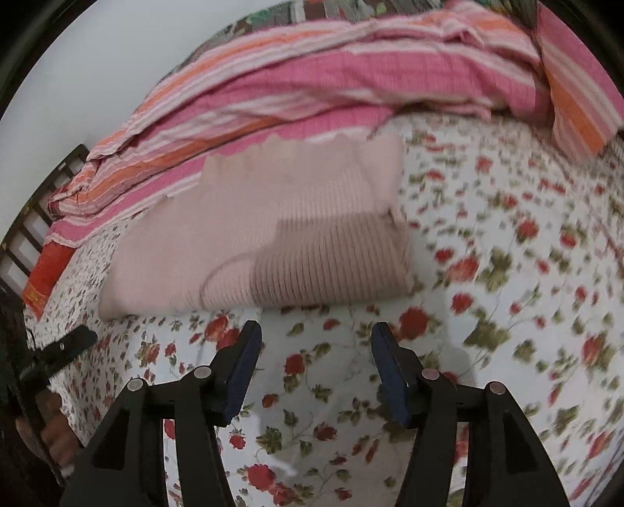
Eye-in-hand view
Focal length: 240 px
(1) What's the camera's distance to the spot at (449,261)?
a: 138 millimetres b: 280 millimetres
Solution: a: 138 millimetres
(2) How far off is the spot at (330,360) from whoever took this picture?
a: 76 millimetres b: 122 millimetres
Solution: b: 122 millimetres
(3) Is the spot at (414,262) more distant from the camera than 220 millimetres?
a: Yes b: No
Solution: b: No
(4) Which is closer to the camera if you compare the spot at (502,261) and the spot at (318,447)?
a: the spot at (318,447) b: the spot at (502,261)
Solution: a: the spot at (318,447)
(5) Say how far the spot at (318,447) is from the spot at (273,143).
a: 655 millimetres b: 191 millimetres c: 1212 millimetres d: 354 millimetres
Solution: d: 354 millimetres
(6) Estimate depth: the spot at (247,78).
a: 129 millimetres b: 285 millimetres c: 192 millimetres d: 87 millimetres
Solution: b: 285 millimetres
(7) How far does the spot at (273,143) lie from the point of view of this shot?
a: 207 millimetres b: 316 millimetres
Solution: b: 316 millimetres
